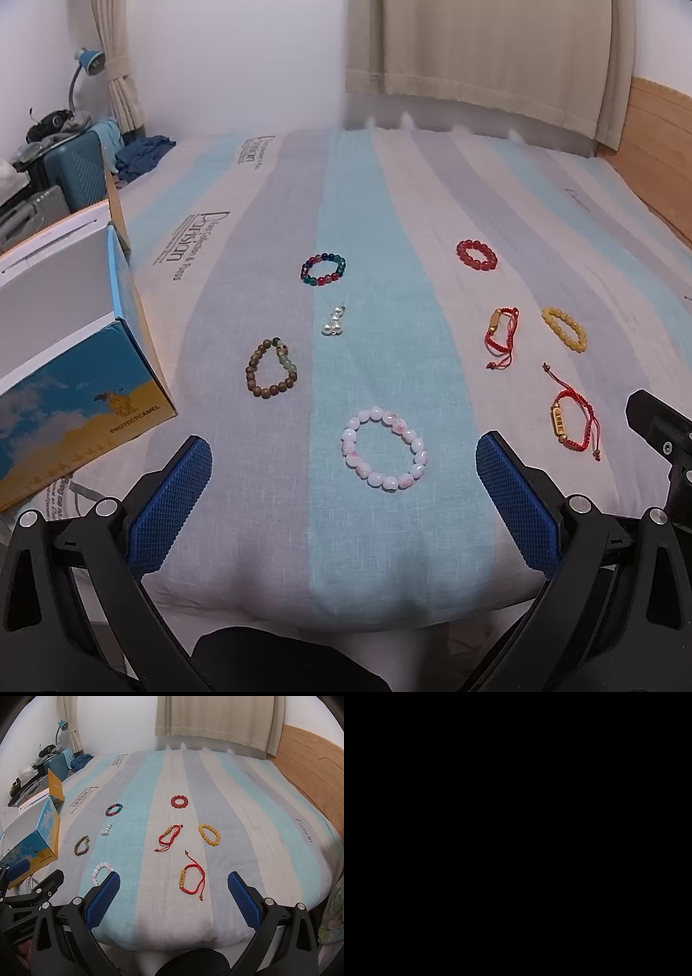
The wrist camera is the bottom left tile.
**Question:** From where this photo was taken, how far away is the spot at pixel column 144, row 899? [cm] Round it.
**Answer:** 23 cm.

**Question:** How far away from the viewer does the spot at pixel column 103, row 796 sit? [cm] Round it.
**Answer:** 51 cm.

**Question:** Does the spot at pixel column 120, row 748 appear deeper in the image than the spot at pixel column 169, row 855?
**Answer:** Yes.

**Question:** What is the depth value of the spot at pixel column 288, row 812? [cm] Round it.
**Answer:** 47 cm.

